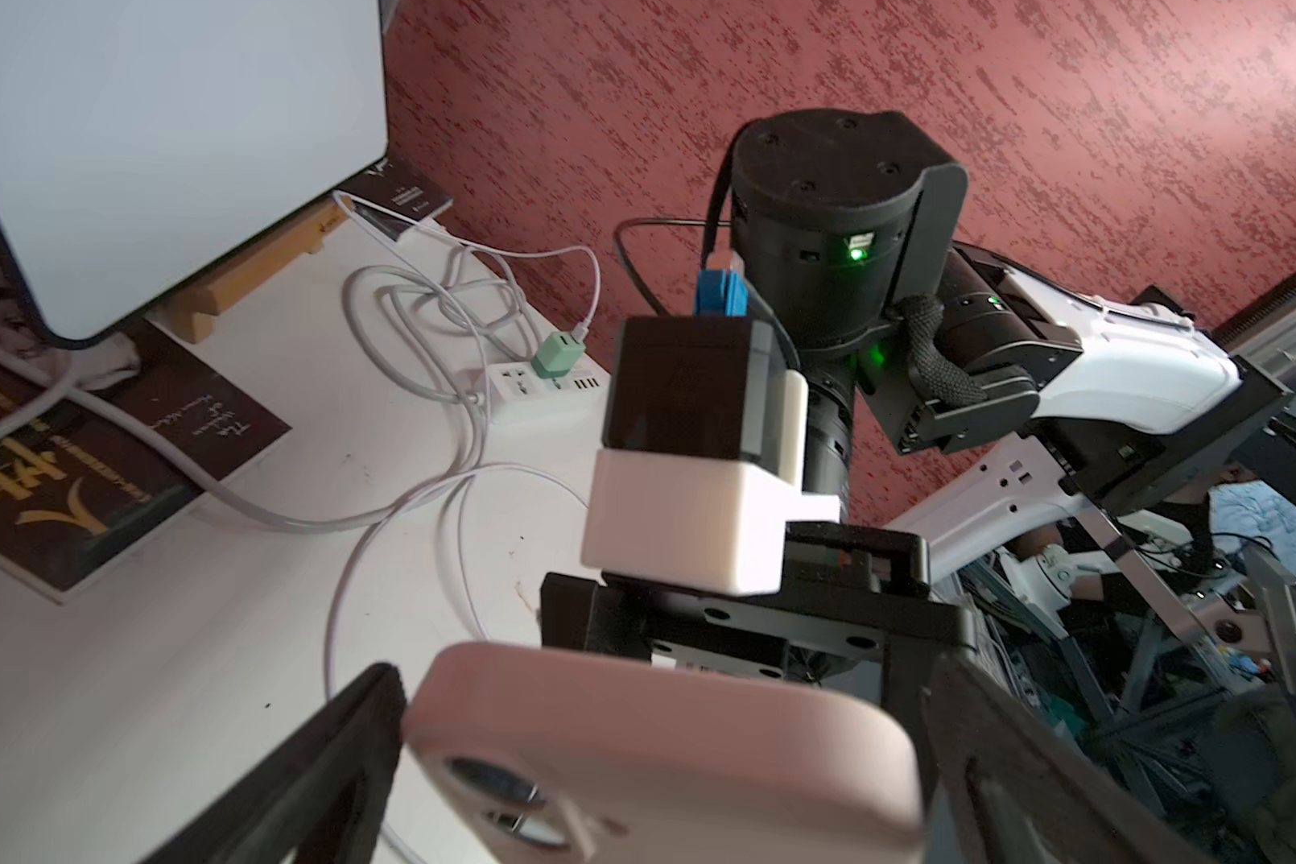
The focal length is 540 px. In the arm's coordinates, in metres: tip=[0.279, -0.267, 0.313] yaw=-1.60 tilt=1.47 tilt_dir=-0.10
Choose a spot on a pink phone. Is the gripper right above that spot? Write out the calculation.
Pink phone: at (652, 743)
Going straight down, the gripper lands: below the image
Gap right in the image ~ -0.012 m
Gap up in the image ~ -0.017 m, ignoring height (the point only appears above the landing spot because of the viewpoint)
Image right, in the arm's axes = (cos(yaw), sin(yaw)) = (cos(-1.60), sin(-1.60)) = (-0.029, -1.000)
Image up, in the arm's axes = (-sin(yaw), cos(yaw)) = (1.000, -0.029)
Move = gap right * image right + gap up * image up = -0.012 * (-0.029, -1.000) + (-0.017) * (1.000, -0.029) = (-0.017, 0.012) m
Target = tip + move = (0.279, -0.267) + (-0.017, 0.012) = (0.262, -0.255) m
Length of the move = sqrt((-0.017)**2 + 0.012**2) = 0.021 m
Lined up (within 0.02 m)? 0.021 >= 0.02, so no
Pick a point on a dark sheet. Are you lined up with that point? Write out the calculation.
Dark sheet: at (93, 475)
Going straight down, the gripper lands: below the image
Gap right in the image ~ -0.182 m
Gap up in the image ~ 0.169 m
Image right, in the arm's axes = (cos(yaw), sin(yaw)) = (cos(-1.60), sin(-1.60)) = (-0.029, -1.000)
Image up, in the arm's axes = (-sin(yaw), cos(yaw)) = (1.000, -0.029)
Move = gap right * image right + gap up * image up = -0.182 * (-0.029, -1.000) + 0.169 * (1.000, -0.029) = (0.174, 0.177) m
Target = tip + move = (0.279, -0.267) + (0.174, 0.177) = (0.453, -0.090) m
Length of the move = sqrt(0.174**2 + 0.177**2) = 0.248 m
Lined up (within 0.02 m)? 0.248 >= 0.02, so no
